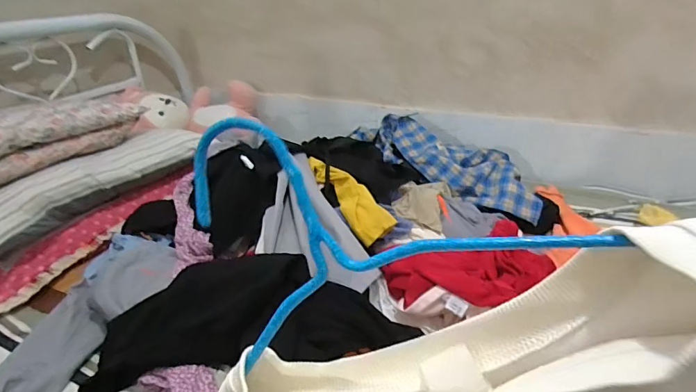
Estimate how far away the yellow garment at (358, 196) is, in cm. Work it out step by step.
Edges: (309, 156), (377, 240)
Real size ≈ 21.0 cm
Size in the image = √((377 - 309)² + (240 - 156)²) = 108 px
Focal length ≈ 410 px
Depth = focal length × real size / size in the image = 410 × 21.0 / 108 = 79.7 cm
